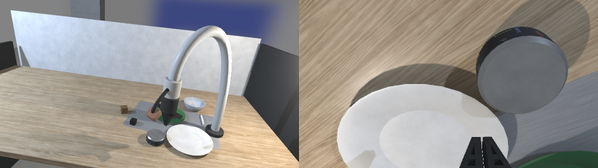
<question>the plate at pixel [414, 139] or the can at pixel [520, 70] nearer to camera
Reply in plain English.</question>
<answer>Between the can at pixel [520, 70] and the plate at pixel [414, 139], the nearer to the camera turns out to be the can.</answer>
<question>Depth estimate for the spot at [415, 11], please. Reply in plain English.</question>
<answer>The camera's distance to the spot at [415, 11] comes out to 19.9 cm.</answer>
<question>How far would I have to move to get from the can at pixel [520, 70] to the plate at pixel [414, 139] in a straight line? Reply in plain English.</question>
<answer>The Euclidean distance from the can at pixel [520, 70] to the plate at pixel [414, 139] measures 16.7 cm.</answer>
<question>Say the depth of the spot at [507, 104]. Reply in plain English.</question>
<answer>The camera sees the spot at [507, 104] at a depth of 20.7 cm.</answer>
<question>is the camera less than 7 cm away from the spot at [518, 56]</question>
<answer>No</answer>
<question>Please report the distance between the lens and the spot at [585, 23]. Reply in plain English.</question>
<answer>The scene depth at the spot at [585, 23] is 19.6 cm.</answer>
<question>Checking: how far is the spot at [512, 133] from my camera right now? Reply in plain English.</question>
<answer>The spot at [512, 133] is at a depth of 27.5 cm.</answer>
